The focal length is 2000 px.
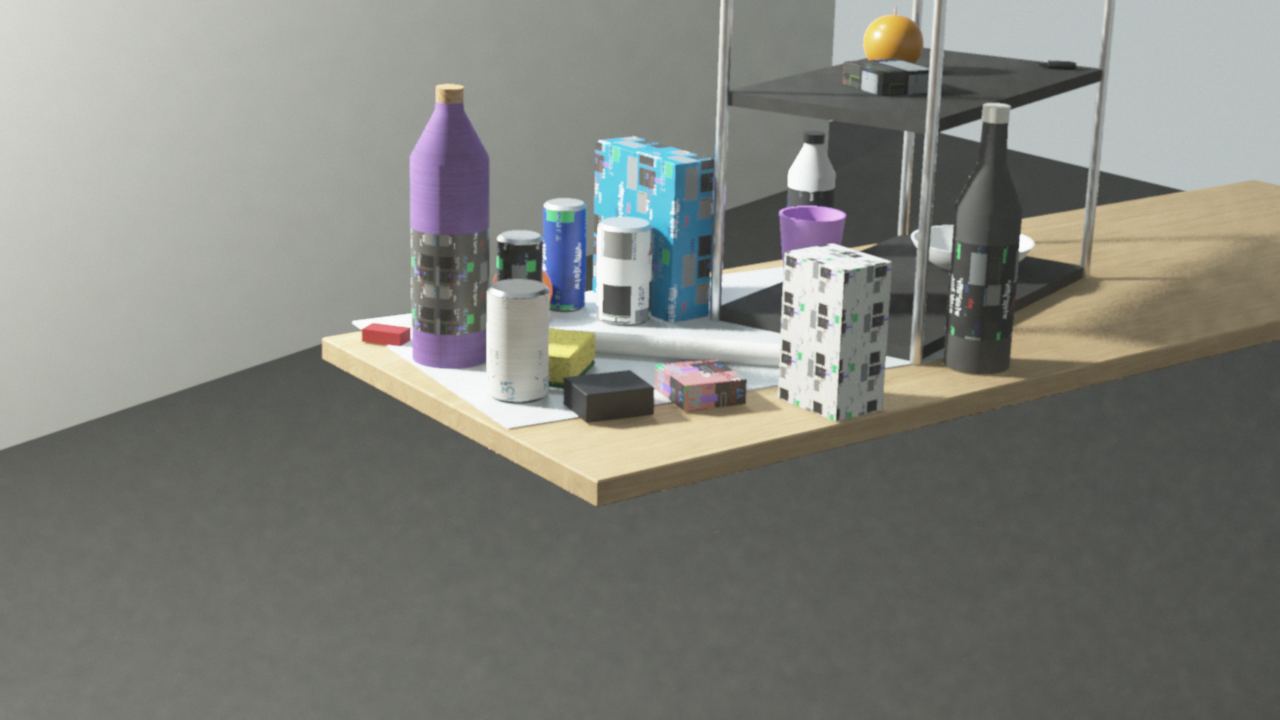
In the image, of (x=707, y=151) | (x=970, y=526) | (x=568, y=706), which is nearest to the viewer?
(x=568, y=706)

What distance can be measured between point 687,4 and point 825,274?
178.05 inches

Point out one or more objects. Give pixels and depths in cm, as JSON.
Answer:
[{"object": "plug", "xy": [1058, 65], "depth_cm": 259.1}]

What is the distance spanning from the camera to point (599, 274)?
7.927 ft

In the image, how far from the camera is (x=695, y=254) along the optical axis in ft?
7.980

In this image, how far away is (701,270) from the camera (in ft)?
8.020

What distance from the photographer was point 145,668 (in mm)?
3465

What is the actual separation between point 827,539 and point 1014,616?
0.480 m

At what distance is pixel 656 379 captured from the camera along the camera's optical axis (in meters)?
2.182

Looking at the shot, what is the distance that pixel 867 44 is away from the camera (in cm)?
253.2

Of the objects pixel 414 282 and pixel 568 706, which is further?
pixel 568 706

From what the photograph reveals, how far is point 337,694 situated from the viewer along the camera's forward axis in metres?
3.390

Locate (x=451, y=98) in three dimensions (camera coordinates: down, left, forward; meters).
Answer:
(-0.285, 0.206, 2.179)

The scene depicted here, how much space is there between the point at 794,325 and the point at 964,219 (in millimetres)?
252

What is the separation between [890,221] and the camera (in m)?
6.822

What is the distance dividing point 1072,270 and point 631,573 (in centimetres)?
147.8

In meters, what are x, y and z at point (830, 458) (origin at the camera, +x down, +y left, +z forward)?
(0.225, -0.435, 4.561)
